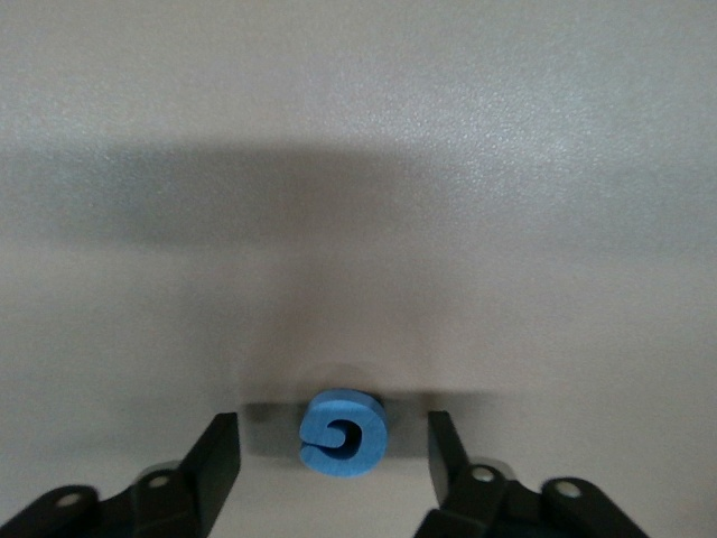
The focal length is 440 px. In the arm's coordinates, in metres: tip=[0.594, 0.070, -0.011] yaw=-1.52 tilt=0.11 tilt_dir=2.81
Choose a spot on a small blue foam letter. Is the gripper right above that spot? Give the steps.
Small blue foam letter: pixel (343, 432)
Where the gripper would land: (332, 428)
Gap right in the image ~ 0.006 m
Gap up in the image ~ 0.010 m
Image right, in the arm's axes = (cos(yaw), sin(yaw)) = (cos(-1.52), sin(-1.52)) = (0.051, -0.999)
Image up, in the arm's axes = (-sin(yaw), cos(yaw)) = (0.999, 0.051)
Move = gap right * image right + gap up * image up = 0.006 * (0.051, -0.999) + 0.010 * (0.999, 0.051) = (0.010, -0.005) m
Target = tip + move = (0.594, 0.070) + (0.010, -0.005) = (0.604, 0.065) m
Distance to move = sqrt(0.010**2 + (-0.005)**2) = 0.011 m
Lined up (within 0.02 m)? 0.011 < 0.02, so yes
